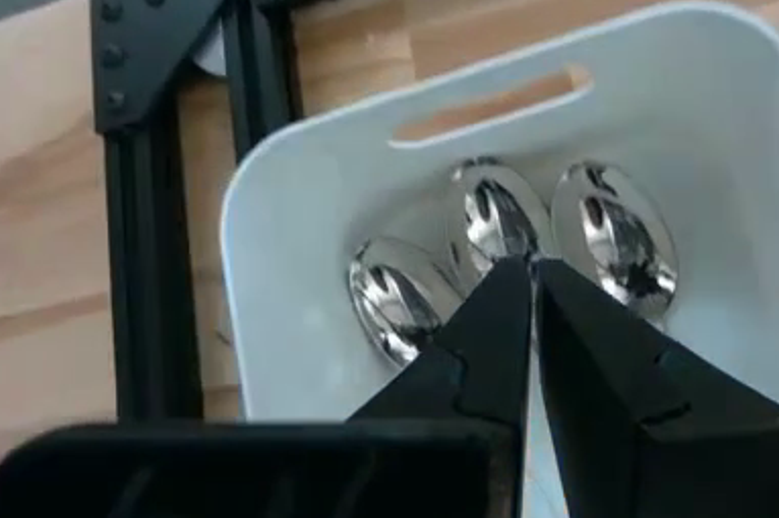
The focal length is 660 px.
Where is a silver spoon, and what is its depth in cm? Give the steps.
Pixel: (613, 234)
Edges: (559, 181), (674, 296)
Span in pixels = √((674 − 559)² + (296 − 181)²) = 163 px
Actual span ≈ 4.8 cm
Distance = focal length × actual span / span in pixels = 660 × 4.8 / 163 = 19.4 cm
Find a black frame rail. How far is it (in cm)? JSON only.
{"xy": [155, 15], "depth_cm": 25.4}
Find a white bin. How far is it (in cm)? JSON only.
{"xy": [684, 112], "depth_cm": 19.7}
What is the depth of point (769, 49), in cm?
14.5
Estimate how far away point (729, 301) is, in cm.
20.5
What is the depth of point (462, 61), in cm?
24.8
